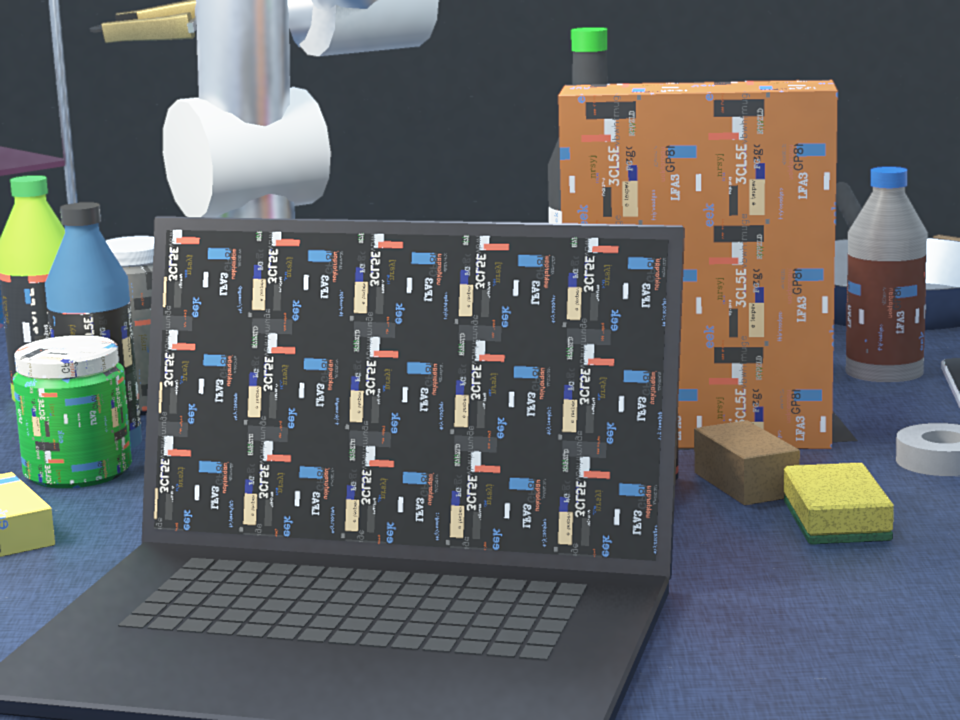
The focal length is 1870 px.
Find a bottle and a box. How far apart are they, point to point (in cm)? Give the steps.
Bottle: at (886, 284), depth ≈ 158.0 cm
Box: at (738, 233), depth ≈ 139.6 cm
Gap across the image ≈ 15.3 cm
Depth gap = 158.0 - 139.6 = 18.4 cm
Total distance = sqrt(gap across the image^2 + depth gap^2) = sqrt(15.3^2 + 18.4^2) = 23.9 cm
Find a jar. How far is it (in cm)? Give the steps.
Position in the image: (71, 412)
Edges: (64, 337), (80, 487)
Span in pixels = sqrt((80 - 64)^2 + (487 - 337)^2) = 151 px
Actual span ≈ 11.7 cm
Distance = focal length * actual span / span in pixels = 1870 * 11.7 / 151 = 144.9 cm
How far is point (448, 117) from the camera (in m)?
4.991
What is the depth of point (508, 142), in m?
5.000
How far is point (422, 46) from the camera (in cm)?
494.5
